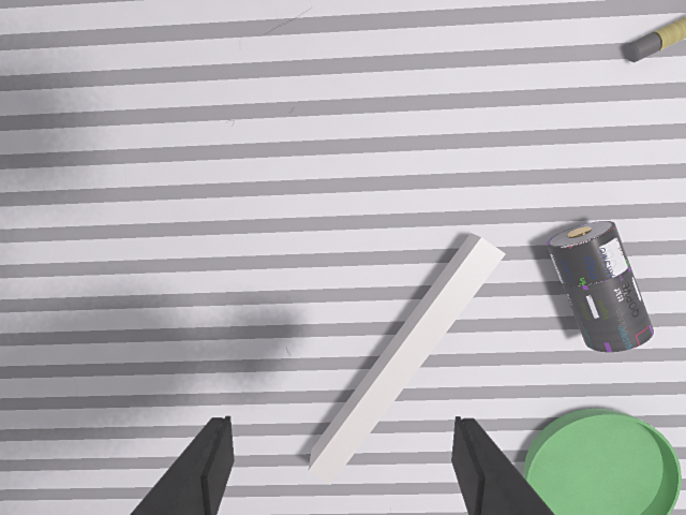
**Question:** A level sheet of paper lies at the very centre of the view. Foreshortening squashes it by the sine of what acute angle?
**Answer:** 80 deg

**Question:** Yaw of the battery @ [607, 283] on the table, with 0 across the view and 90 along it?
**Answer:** 65 deg

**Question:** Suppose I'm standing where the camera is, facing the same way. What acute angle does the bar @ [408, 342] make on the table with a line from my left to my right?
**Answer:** 56 deg

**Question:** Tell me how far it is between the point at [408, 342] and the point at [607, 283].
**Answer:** 10 centimetres

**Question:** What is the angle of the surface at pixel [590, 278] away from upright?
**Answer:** 58 deg

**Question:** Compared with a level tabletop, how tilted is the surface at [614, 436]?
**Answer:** 0 deg

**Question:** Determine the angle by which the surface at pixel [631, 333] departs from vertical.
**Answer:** 90 deg

